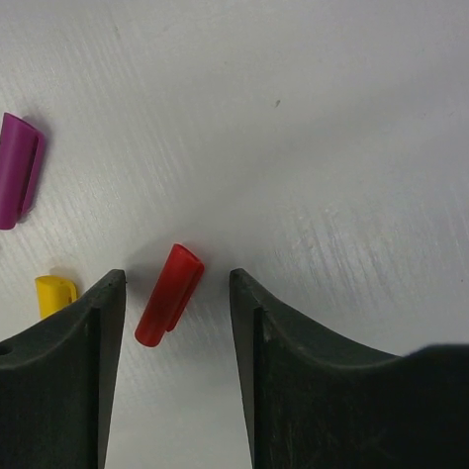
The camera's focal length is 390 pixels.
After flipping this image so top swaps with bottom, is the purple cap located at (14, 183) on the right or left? left
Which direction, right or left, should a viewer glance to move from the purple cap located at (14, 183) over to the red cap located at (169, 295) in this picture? right
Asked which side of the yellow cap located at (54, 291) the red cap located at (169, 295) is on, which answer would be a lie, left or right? left
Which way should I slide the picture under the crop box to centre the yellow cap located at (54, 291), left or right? right
